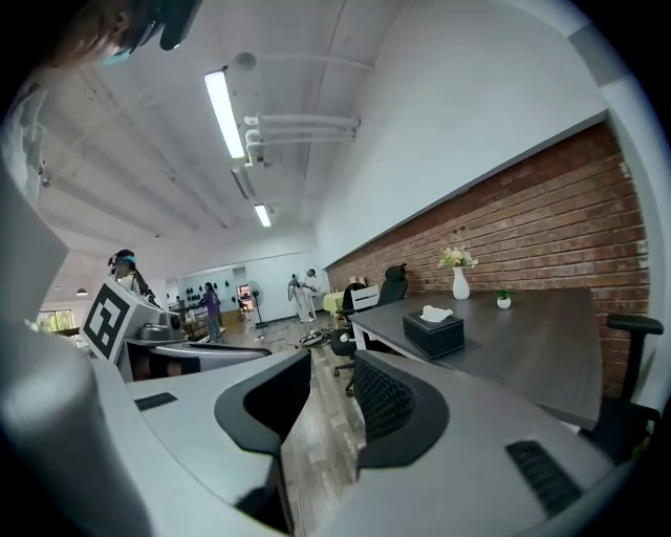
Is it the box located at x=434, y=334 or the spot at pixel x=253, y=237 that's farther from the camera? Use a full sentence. As for the box located at x=434, y=334 and the spot at pixel x=253, y=237, the farther away is the spot at pixel x=253, y=237.
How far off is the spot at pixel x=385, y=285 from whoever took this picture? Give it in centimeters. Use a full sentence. Along the camera's viewing axis, the spot at pixel x=385, y=285 is 170.9 cm out.
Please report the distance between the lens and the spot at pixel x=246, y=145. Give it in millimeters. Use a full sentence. Measured from the camera, the spot at pixel x=246, y=145 is 1439 mm away.
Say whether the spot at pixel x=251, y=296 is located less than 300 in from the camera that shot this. yes
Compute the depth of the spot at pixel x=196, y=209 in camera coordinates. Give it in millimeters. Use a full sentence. The spot at pixel x=196, y=209 appears at a camera distance of 3298 mm.
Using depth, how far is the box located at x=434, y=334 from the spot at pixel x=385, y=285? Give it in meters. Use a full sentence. The Euclidean distance from the box located at x=434, y=334 to the spot at pixel x=385, y=285 measures 1.352 m.
